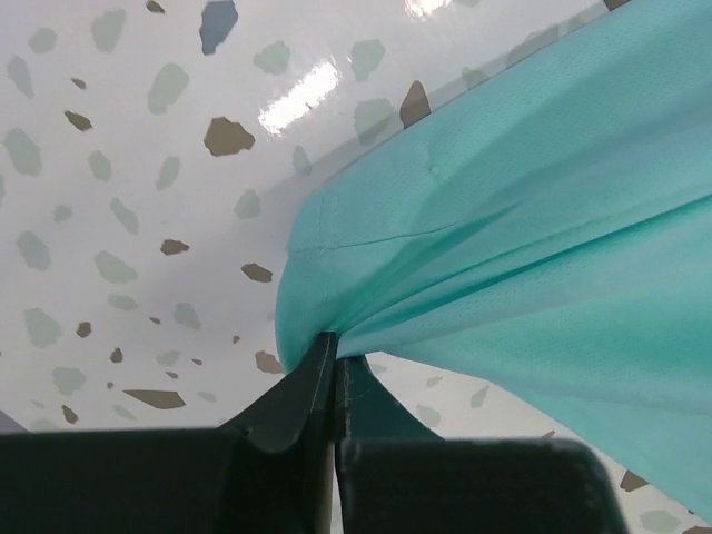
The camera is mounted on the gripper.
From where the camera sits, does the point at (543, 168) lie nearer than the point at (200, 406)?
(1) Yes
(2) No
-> 1
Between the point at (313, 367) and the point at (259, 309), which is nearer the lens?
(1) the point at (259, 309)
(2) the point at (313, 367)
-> 2
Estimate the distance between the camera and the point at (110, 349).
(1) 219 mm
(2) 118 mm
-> 1
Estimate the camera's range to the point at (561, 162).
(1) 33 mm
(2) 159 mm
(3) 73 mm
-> 2
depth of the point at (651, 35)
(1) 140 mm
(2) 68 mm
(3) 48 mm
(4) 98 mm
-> 1
